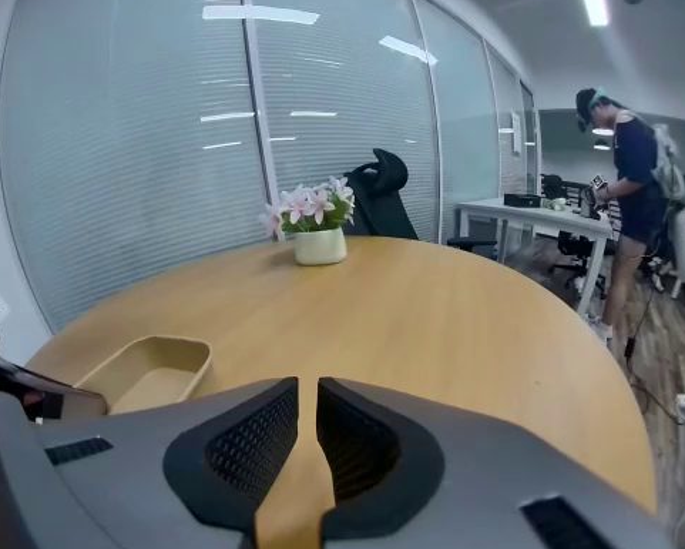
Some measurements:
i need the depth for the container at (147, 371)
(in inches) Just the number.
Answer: 6.7
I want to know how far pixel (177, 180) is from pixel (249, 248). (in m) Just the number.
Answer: 0.374
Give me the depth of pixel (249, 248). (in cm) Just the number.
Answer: 73.9
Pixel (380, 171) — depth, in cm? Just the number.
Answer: 77.6
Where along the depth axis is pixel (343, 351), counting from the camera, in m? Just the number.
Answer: 0.236
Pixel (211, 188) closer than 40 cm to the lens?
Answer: no
